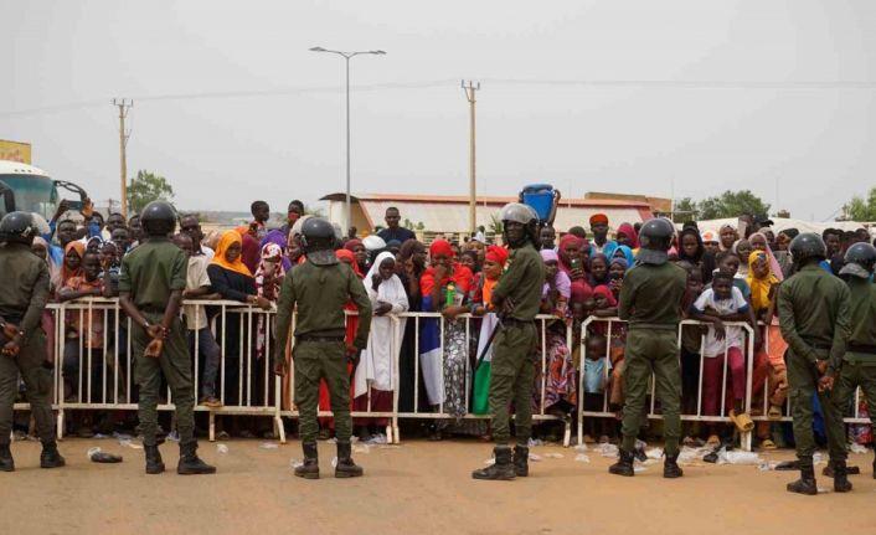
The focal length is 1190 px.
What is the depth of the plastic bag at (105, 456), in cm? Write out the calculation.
Edge pixels: (88, 455), (122, 458)
Actual size ~ 29.1 cm
Size in pixels = sqrt((122 - 88)**2 + (458 - 455)**2) = 34 px
Depth = focal length * actual size / size in pixels = 1190 * 29.1 / 34 = 1018.5 cm
